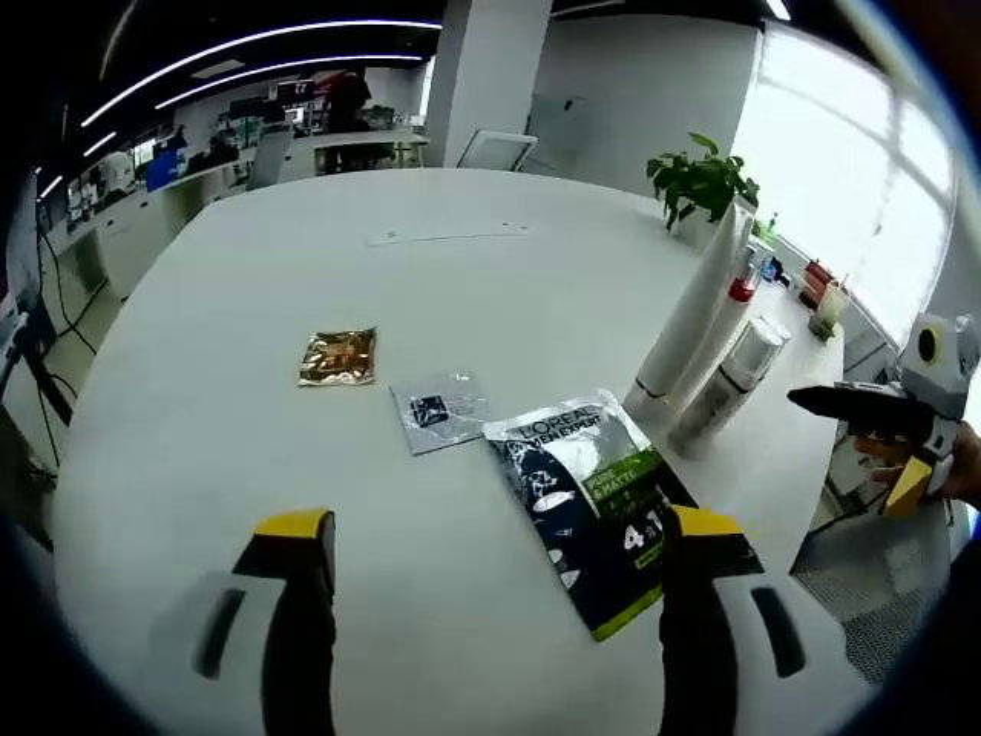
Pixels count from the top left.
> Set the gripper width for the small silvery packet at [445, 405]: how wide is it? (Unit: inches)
about 2.5 in
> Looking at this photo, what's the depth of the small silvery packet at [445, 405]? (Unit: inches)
about 9.1 in
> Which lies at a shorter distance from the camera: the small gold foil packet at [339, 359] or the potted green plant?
the small gold foil packet
